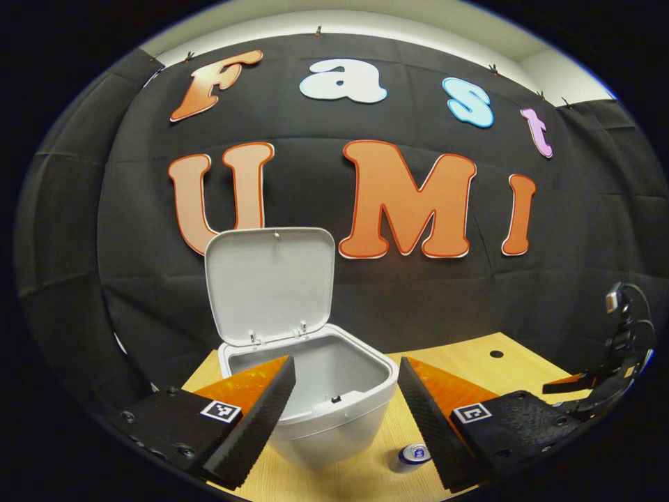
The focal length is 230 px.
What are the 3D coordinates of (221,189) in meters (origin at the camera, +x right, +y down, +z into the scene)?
(-0.290, -0.179, 0.498)

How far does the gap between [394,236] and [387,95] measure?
45.4cm

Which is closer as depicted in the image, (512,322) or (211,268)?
(211,268)

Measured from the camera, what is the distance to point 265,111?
46.2 cm

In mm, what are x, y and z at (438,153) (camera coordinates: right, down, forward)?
(274, -299, 495)

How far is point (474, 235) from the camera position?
1.832ft

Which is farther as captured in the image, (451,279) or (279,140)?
(451,279)

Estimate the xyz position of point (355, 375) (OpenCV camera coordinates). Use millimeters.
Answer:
(37, 262, 354)

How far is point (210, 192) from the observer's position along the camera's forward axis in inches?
19.59

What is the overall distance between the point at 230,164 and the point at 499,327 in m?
1.087

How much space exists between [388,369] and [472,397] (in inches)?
8.57

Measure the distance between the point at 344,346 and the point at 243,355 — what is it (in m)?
0.180

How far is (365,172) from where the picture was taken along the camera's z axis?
1.674 ft

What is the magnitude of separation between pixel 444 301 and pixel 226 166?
751 millimetres

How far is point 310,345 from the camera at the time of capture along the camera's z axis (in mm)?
384

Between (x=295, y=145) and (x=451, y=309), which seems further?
(x=451, y=309)

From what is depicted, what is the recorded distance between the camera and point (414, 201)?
1.741 feet

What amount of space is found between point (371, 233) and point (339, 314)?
261 mm

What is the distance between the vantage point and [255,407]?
76 mm

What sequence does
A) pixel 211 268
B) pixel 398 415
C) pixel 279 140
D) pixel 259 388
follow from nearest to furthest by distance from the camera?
pixel 259 388
pixel 211 268
pixel 398 415
pixel 279 140

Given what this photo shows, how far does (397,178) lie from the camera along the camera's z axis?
51.6 centimetres

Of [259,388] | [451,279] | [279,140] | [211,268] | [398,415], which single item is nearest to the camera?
[259,388]

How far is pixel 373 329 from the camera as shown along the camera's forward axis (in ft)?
1.982
